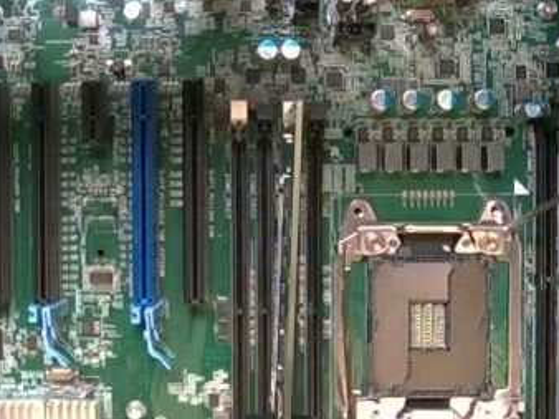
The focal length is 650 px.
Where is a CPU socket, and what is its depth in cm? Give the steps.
Position in the image: (430, 318)
Edge pixels: (336, 327), (521, 327)
Span in the image = 521 − 336 = 185 px
True span ≈ 7.7 cm
Depth = focal length × true span / span in the image = 650 × 7.7 / 185 = 27.1 cm
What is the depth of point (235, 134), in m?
0.262
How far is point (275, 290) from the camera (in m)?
0.268
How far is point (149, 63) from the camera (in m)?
0.270
